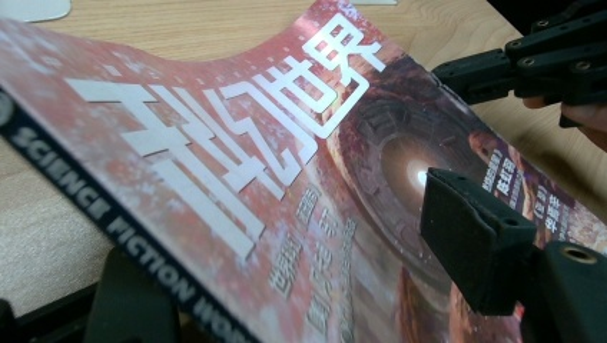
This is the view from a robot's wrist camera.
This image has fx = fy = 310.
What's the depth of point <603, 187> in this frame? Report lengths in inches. Roughly 9.8 in.
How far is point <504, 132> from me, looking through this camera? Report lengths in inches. 8.9 in, roughly.
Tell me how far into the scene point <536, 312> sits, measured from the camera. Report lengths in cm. Roughly 5.9 cm.
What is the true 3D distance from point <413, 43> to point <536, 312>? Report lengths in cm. ~22.0 cm
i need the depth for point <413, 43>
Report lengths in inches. 9.3 in or so.
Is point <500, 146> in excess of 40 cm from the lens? No
